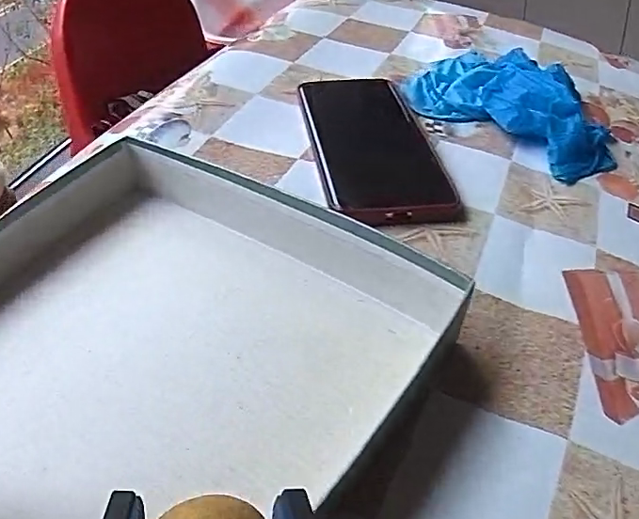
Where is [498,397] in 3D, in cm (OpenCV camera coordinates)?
(7.8, 5.5, 23.4)

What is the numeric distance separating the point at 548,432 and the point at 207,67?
0.378m

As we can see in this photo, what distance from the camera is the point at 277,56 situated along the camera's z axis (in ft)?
1.563

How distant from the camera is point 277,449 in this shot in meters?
0.209

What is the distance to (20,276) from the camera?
10.81 inches

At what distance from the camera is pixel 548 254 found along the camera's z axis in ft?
0.991

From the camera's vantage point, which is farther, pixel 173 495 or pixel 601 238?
pixel 601 238

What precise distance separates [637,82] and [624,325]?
36.1cm

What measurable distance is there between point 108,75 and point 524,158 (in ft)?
2.478

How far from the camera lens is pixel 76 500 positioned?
0.186 metres

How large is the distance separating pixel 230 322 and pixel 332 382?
0.055 meters

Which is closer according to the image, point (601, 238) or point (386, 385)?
point (386, 385)

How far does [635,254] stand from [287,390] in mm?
224

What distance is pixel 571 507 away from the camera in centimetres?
19.5

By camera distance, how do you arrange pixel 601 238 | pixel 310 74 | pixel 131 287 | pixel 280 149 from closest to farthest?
1. pixel 131 287
2. pixel 601 238
3. pixel 280 149
4. pixel 310 74

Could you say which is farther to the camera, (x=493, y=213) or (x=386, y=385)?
(x=493, y=213)

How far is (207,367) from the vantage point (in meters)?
0.237

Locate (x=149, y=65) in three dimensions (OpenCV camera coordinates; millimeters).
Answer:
(-287, -358, 971)

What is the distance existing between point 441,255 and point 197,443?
6.26 inches

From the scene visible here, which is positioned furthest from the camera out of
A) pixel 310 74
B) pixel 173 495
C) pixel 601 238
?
pixel 310 74

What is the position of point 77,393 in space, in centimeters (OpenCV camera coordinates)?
(-10.1, 5.5, 22.3)

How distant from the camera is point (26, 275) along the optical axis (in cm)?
27.6

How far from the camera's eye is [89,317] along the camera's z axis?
0.838 feet
